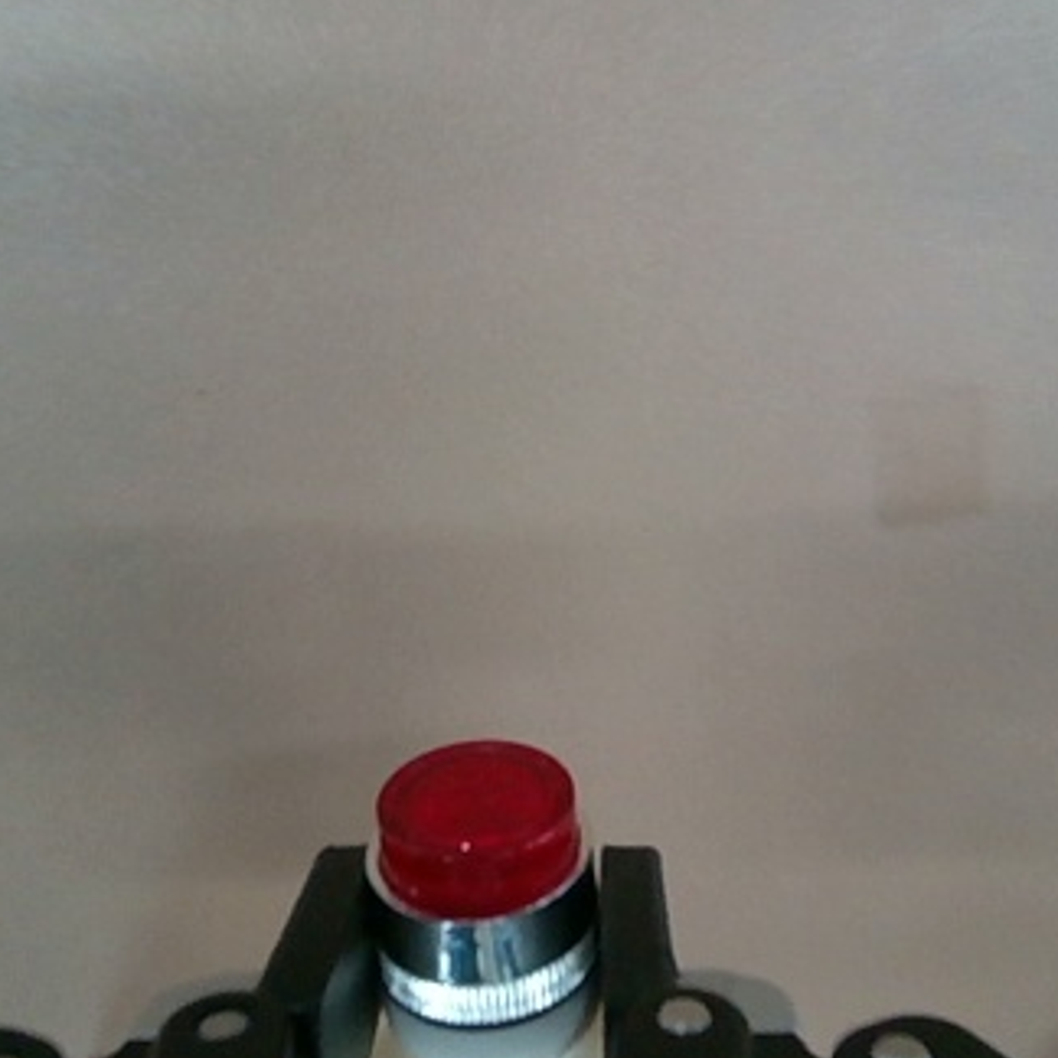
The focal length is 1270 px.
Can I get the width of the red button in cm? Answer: 2.2 centimeters
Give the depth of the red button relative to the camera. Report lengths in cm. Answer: 14.0 centimeters
